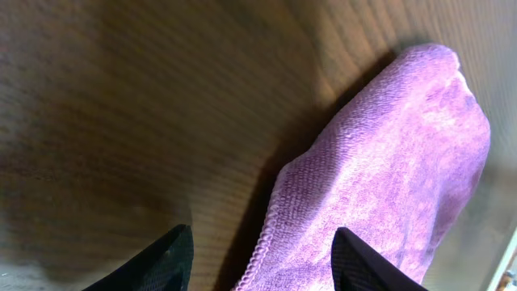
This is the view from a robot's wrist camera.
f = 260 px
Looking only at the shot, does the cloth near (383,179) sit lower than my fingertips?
no
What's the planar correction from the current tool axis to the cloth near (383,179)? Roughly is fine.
right: 9cm, down: 3cm
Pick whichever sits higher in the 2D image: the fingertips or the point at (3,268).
the fingertips
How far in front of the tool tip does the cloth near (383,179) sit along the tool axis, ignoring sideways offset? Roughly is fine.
approx. 8cm
